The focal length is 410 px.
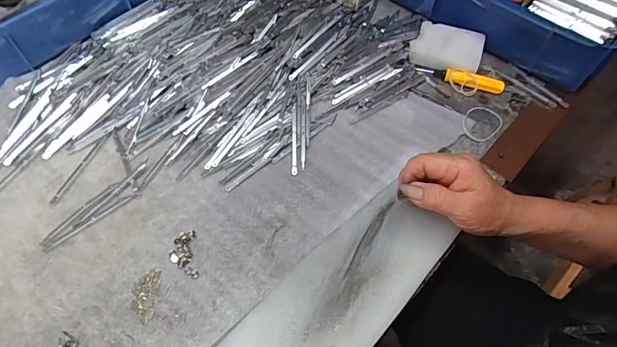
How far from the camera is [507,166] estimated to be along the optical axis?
0.427 m

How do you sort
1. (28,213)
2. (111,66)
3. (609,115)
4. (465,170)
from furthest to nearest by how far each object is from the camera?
(609,115)
(111,66)
(28,213)
(465,170)

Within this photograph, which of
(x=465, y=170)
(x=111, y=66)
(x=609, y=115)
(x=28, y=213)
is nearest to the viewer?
(x=465, y=170)

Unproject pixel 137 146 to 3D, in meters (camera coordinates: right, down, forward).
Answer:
(-0.187, -0.030, 0.446)

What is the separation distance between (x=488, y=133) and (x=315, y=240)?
23.1 centimetres

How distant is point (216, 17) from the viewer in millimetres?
515

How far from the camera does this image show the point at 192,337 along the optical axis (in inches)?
13.61

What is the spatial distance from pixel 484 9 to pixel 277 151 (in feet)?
0.937

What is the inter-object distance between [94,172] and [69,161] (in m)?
0.032

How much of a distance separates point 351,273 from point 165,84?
293mm

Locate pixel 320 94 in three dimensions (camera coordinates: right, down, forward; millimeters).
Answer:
(13, -92, 475)

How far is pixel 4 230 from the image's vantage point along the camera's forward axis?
0.392 m

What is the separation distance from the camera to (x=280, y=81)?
475 mm

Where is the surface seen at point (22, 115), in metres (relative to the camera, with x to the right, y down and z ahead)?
(-0.320, -0.065, 0.457)

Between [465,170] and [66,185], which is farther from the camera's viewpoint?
[66,185]

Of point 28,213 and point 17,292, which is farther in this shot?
point 28,213

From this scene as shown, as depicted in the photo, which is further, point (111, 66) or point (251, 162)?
point (111, 66)

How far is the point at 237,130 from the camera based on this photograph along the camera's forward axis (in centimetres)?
44.4

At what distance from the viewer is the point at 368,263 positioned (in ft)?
1.216

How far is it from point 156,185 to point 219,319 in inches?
6.15

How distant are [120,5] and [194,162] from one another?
263 millimetres

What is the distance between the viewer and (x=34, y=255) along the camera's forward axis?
0.380m

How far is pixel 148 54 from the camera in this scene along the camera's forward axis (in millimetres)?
492
